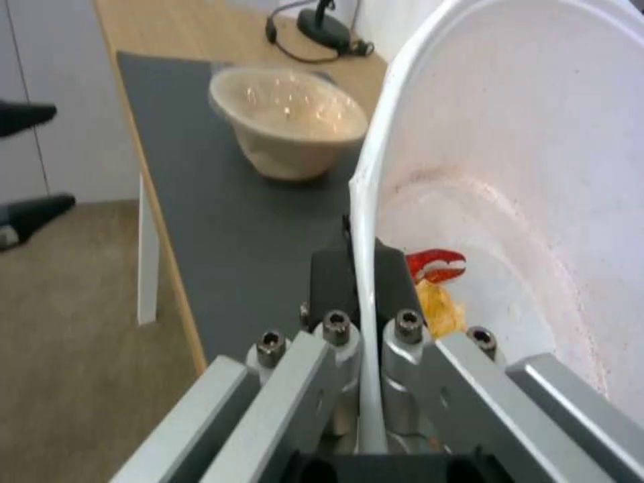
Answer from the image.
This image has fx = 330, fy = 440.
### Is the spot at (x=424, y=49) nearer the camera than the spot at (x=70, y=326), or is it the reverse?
spot at (x=424, y=49)

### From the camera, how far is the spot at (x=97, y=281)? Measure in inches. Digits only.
42.7

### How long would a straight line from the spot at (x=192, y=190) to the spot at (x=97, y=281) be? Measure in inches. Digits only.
36.2

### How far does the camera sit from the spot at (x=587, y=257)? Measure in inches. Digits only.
8.0

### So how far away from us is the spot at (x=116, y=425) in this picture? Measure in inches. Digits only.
34.6

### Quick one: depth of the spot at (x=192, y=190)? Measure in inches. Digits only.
15.8

